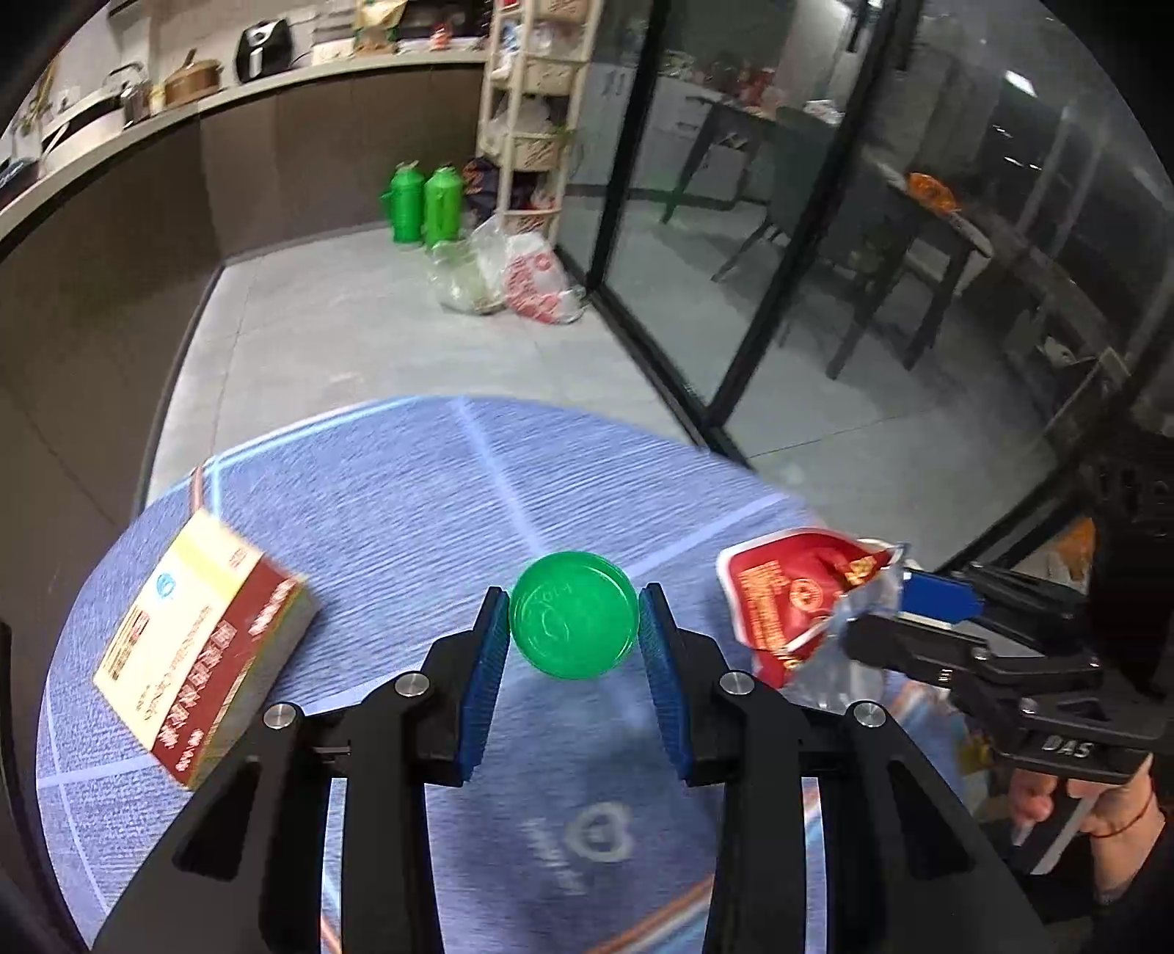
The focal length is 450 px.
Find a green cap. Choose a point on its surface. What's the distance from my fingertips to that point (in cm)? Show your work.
Where the fingertips would meet: pixel (576, 611), depth ≈ 13.1 cm
Green cap: pixel (572, 604), depth ≈ 11.3 cm
Forward = object depth - fingertip depth = 11.3 - 13.1 = -1.8 cm
Right of the fingertips ≈ -0.1 cm
Down from the fingertips ≈ -0.6 cm
Total distance = √(forward² + right² + down²) = √((-1.8)² + (-0.1)² + (-0.6)²) = 1.9 cm
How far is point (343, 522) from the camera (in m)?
0.201
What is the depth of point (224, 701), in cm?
11.6
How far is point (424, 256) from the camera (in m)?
1.415
